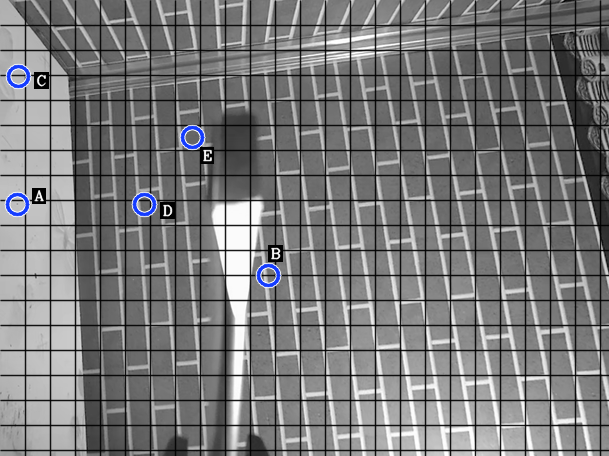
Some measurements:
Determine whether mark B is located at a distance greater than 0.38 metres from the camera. yep
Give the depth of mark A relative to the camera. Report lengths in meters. Close to 0.368 metres.
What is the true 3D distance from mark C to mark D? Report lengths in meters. About 0.268 metres, straight-line.
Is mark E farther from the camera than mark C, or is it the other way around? Mark E lies farther out.
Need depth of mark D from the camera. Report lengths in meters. 0.615 metres.
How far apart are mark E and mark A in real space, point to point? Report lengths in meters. It's about 0.327 metres.
